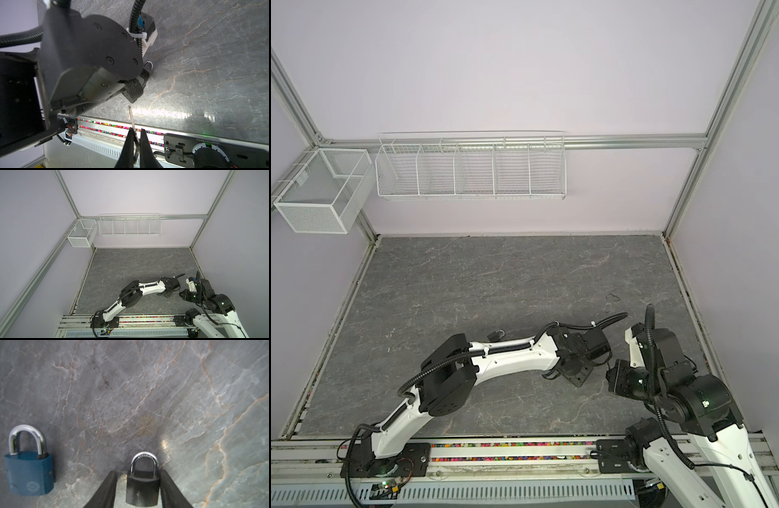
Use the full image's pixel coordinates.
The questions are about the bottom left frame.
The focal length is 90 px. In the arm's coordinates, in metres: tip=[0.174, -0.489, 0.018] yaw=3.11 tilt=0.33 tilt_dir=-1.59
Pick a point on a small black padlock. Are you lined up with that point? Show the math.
Small black padlock: pixel (142, 489)
Going straight down, the gripper lands at: (135, 477)
Offset right in the image ≈ 0.006 m
Offset up in the image ≈ -0.006 m
Image right, in the arm's axes = (cos(yaw), sin(yaw)) = (cos(3.11), sin(3.11)) = (-1.000, 0.032)
Image up, in the arm's axes = (-sin(yaw), cos(yaw)) = (-0.032, -1.000)
Move = offset right * image right + offset up * image up = 0.006 * (-1.000, 0.032) + (-0.006) * (-0.032, -1.000) = (-0.006, 0.006) m
New position = tip + move = (0.174, -0.489) + (-0.006, 0.006) = (0.168, -0.483) m
Length of the move = sqrt((-0.006)^2 + 0.006^2) = 0.008 m
Lined up (within 0.02 m)? 0.008 < 0.02, so yes
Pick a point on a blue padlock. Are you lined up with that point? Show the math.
Blue padlock: pixel (29, 473)
Going straight down, the gripper lands at: (135, 477)
Offset right in the image ≈ -0.094 m
Offset up in the image ≈ 0.010 m
Image right, in the arm's axes = (cos(yaw), sin(yaw)) = (cos(3.11), sin(3.11)) = (-1.000, 0.032)
Image up, in the arm's axes = (-sin(yaw), cos(yaw)) = (-0.032, -1.000)
Move = offset right * image right + offset up * image up = -0.094 * (-1.000, 0.032) + 0.010 * (-0.032, -1.000) = (0.094, -0.013) m
New position = tip + move = (0.174, -0.489) + (0.094, -0.013) = (0.268, -0.502) m
Length of the move = sqrt(0.094^2 + (-0.013)^2) = 0.095 m
Lined up (within 0.02 m)? 0.095 >= 0.02, so no
